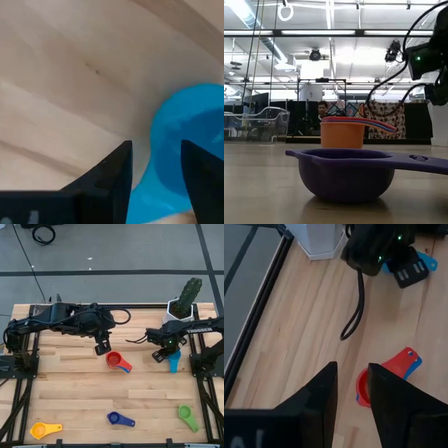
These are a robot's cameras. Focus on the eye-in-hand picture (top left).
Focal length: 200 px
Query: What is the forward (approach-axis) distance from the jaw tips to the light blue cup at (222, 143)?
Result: Estimated 1.1 in.
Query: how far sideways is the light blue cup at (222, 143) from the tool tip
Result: Close to 1.9 in right.
